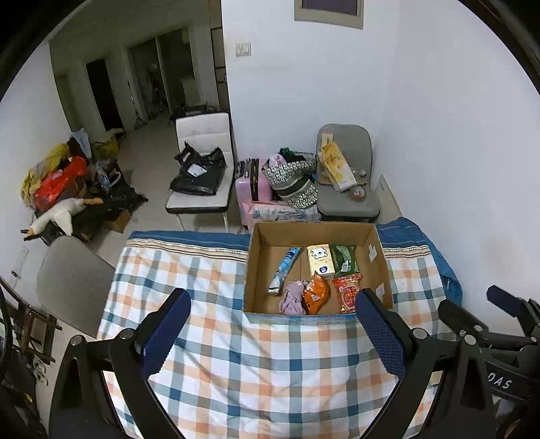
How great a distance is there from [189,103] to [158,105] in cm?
84.9

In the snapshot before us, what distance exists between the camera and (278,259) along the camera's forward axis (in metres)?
0.588

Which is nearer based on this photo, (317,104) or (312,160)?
(317,104)

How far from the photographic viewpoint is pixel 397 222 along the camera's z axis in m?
0.661

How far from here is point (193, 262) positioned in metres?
0.585

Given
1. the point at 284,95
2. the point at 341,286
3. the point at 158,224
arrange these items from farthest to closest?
the point at 158,224, the point at 284,95, the point at 341,286

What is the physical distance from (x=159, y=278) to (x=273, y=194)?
83.8 cm

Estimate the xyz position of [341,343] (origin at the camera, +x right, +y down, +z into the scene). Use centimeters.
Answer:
(17.4, 27.9, 43.3)

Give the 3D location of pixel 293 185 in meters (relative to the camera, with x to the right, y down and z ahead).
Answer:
(0.124, -0.244, 1.133)

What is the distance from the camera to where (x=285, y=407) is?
34.0 centimetres

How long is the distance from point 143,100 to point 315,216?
4.741 metres

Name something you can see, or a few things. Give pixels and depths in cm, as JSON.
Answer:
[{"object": "blue tube pack", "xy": [284, 270], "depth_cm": 54.5}, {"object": "orange snack bag", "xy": [316, 294], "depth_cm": 46.5}, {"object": "open cardboard box", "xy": [380, 260], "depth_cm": 47.5}, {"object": "lilac cloth", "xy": [293, 301], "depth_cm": 46.0}, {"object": "yellow tissue pack", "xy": [320, 261], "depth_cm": 53.4}, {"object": "checked tablecloth", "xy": [270, 365], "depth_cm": 40.6}]

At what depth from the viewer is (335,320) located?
0.427m

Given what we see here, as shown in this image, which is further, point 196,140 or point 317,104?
point 196,140

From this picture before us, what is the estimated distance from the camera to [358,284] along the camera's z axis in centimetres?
52.3

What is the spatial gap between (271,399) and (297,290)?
0.280m

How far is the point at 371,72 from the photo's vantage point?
0.815m

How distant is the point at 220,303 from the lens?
1.658 ft
